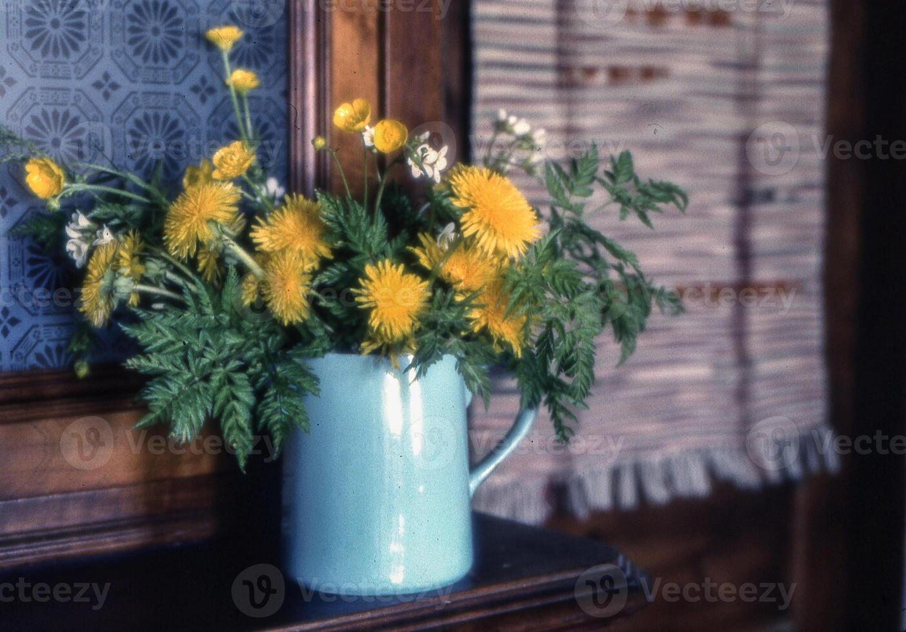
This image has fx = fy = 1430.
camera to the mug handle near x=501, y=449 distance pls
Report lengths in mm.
Close to 895 mm.
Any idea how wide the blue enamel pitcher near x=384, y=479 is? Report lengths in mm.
Close to 111 mm.
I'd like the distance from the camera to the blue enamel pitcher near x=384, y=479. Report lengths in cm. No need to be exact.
Around 82 cm.
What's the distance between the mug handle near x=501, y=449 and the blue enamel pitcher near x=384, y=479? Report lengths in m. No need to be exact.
Roughly 0.10 m.
